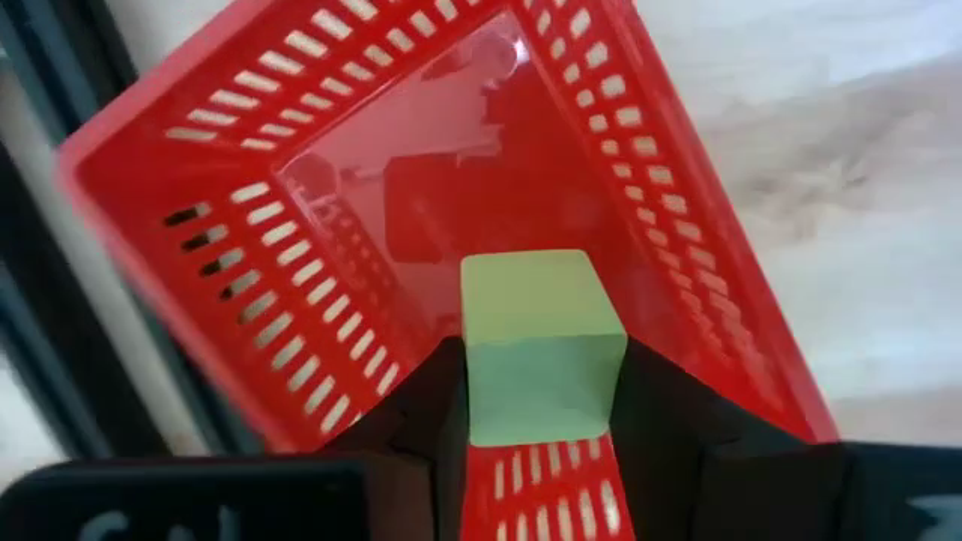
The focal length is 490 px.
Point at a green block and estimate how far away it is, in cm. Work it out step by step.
Location: (546, 340)
Edges: (468, 351), (625, 342)
Size in the image = √((625 - 468)² + (351 - 342)²) = 157 px
True size ≈ 2.9 cm
Depth = focal length × true size / size in the image = 490 × 2.9 / 157 = 9.1 cm
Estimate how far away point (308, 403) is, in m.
0.127
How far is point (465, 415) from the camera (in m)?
0.092
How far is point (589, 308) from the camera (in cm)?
9.7
